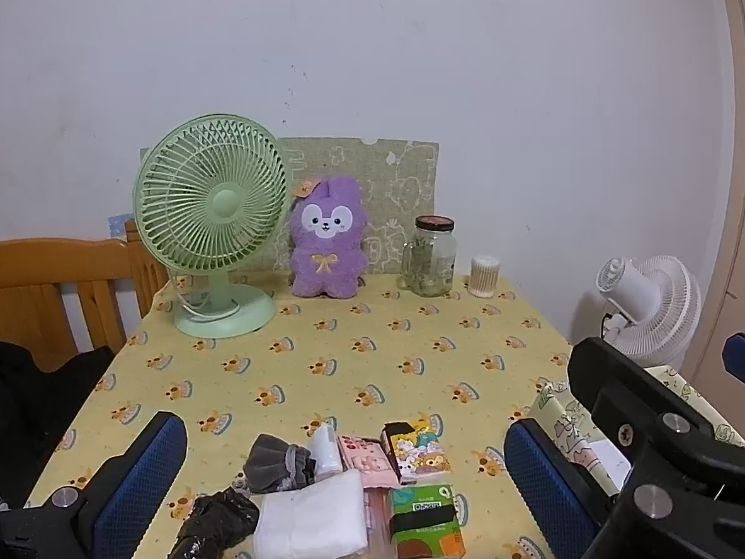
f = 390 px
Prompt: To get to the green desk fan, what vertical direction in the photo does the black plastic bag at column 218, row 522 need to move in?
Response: up

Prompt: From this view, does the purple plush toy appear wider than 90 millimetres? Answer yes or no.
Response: yes

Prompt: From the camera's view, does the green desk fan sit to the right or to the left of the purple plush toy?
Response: left

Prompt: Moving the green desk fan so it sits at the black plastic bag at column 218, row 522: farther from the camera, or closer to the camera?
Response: closer

